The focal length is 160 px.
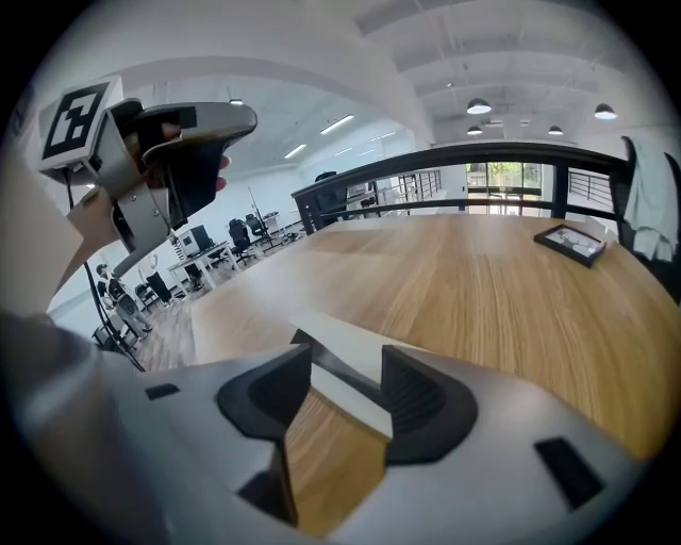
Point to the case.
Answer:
[341, 346]

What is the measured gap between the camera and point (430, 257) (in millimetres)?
329

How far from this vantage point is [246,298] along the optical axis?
0.371 metres

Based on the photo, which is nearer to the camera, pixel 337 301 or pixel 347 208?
pixel 337 301

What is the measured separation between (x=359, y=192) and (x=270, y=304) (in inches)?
113.67

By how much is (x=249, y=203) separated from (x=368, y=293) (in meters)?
6.570

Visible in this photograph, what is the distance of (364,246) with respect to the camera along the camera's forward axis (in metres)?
0.488

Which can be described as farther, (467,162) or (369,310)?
(467,162)

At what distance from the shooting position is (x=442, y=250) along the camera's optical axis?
1.119ft

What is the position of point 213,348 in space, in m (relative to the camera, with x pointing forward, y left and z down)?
(0.225, 0.237, 0.145)

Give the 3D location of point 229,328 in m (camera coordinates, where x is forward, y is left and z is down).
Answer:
(0.271, 0.231, 0.120)

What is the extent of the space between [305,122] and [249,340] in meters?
6.041

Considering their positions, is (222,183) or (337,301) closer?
(222,183)

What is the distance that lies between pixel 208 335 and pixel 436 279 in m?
0.462

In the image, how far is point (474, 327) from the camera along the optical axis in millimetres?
154

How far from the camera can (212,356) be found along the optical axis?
0.684 ft

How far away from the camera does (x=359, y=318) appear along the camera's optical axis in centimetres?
22.5

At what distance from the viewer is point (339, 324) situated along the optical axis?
8.54 inches
